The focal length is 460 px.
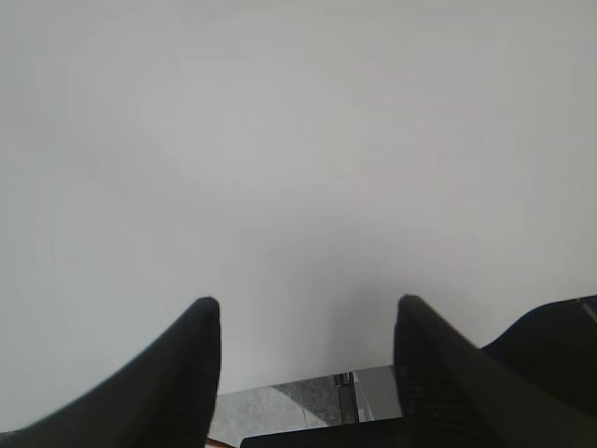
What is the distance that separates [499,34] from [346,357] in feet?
0.837

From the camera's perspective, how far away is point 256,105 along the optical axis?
0.338 m

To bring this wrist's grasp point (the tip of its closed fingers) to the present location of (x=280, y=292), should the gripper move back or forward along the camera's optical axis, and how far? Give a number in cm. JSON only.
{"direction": "forward", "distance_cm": 21.6}

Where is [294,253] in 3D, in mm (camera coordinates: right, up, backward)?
(-4, -32, -337)

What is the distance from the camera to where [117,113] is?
34.2cm

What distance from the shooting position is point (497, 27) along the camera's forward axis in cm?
32.9

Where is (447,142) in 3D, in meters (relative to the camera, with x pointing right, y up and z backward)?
(0.107, 0.048, -0.332)

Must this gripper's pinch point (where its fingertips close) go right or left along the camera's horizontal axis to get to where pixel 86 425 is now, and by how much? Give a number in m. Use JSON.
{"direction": "left", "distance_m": 0.033}

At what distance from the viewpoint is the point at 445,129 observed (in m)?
0.332

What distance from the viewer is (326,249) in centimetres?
33.6

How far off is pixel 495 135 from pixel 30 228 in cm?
34.8

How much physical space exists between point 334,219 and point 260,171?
6.5cm

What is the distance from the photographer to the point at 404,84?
1.092ft

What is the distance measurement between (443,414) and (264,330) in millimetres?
260

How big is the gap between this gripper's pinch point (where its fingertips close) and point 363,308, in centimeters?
22.2

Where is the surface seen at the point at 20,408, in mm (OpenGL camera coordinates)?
(-208, -149, -345)

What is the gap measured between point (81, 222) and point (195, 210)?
0.085 m

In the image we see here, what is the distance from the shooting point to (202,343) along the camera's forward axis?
100mm

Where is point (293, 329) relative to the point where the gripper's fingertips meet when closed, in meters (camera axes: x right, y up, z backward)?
(-0.006, -0.056, -0.215)

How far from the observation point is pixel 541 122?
0.329 m

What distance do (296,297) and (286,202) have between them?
70mm

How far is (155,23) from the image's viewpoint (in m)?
0.339
